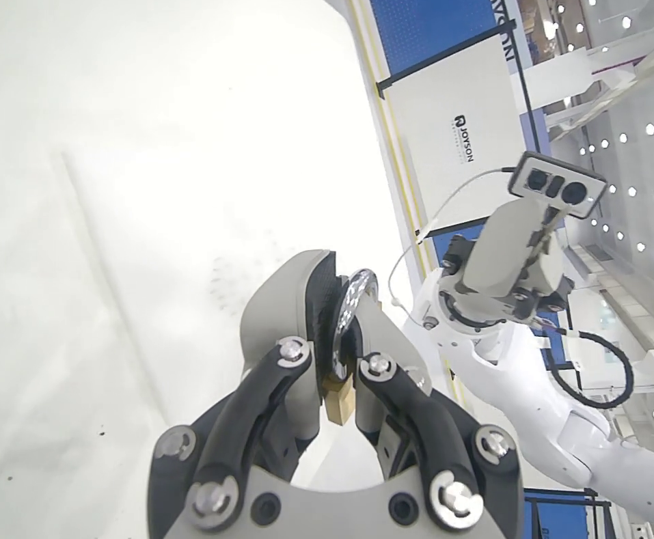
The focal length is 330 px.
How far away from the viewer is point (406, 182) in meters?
3.25

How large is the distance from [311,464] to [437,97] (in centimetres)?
322.6

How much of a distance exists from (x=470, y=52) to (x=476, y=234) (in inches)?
60.86

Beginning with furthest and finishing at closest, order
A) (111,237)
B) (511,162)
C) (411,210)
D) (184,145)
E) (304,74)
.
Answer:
1. (411,210)
2. (511,162)
3. (304,74)
4. (184,145)
5. (111,237)

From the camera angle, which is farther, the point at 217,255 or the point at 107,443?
the point at 217,255

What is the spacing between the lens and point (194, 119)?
10.85 inches

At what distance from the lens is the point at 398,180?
314.0 cm

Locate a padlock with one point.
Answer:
[340,401]

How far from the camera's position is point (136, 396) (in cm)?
20.1

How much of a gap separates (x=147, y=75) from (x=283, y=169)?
0.511 ft

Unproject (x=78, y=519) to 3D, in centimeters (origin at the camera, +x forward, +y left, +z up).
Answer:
(16.2, 13.3, -13.3)

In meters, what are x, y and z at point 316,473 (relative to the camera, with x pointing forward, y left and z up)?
(0.346, 0.012, -0.224)

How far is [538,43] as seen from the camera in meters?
5.54

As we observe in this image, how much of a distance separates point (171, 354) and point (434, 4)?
3.50 m

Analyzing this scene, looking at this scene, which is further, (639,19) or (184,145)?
(639,19)

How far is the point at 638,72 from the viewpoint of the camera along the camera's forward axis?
13.991 feet

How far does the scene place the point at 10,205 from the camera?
16.3 centimetres

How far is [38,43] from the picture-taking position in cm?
18.3
